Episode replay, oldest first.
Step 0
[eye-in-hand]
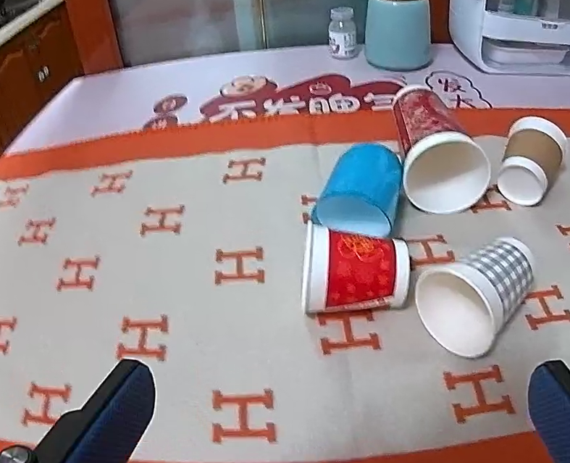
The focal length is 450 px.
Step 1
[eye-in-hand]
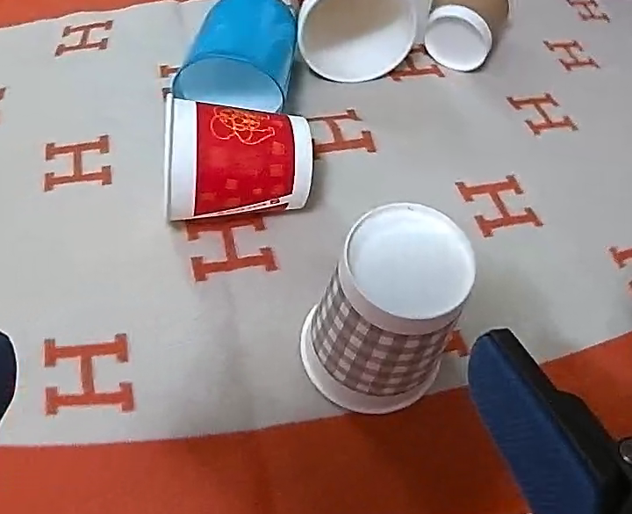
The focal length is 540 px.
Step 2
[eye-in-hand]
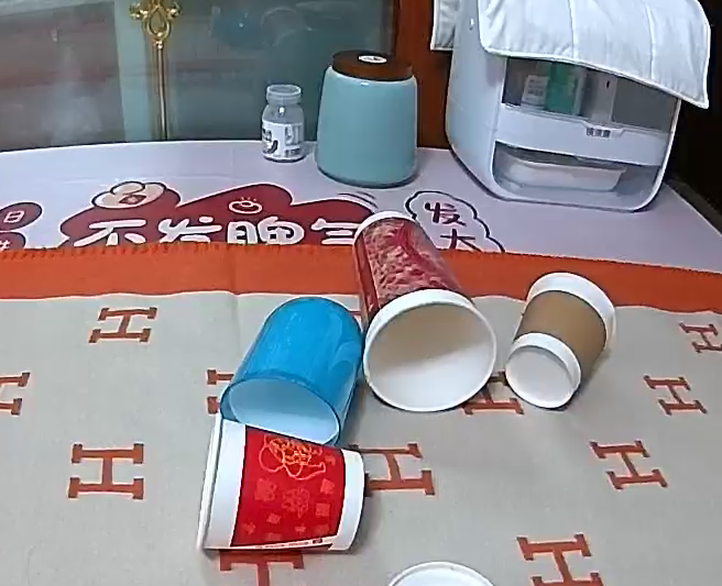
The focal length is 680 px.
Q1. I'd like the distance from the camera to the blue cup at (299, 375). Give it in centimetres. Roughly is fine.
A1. ~38 cm

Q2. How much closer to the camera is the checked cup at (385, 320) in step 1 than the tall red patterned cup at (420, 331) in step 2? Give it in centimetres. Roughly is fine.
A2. 24 cm

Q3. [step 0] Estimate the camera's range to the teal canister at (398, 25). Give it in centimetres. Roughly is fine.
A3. ~63 cm

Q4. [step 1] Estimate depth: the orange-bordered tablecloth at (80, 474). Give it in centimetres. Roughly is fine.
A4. ~23 cm

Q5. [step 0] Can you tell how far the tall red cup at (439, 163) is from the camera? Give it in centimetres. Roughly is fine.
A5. ~41 cm

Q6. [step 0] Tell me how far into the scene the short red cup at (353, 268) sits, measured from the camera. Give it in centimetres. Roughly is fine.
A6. ~32 cm

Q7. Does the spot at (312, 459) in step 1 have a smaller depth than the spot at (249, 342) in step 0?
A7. Yes

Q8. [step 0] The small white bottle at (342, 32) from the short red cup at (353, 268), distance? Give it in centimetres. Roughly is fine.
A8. ~54 cm

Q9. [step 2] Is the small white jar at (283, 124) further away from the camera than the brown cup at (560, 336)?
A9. Yes

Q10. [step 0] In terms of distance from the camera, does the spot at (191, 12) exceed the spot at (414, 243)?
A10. Yes

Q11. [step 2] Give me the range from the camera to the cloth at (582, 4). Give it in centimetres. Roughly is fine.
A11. ~64 cm

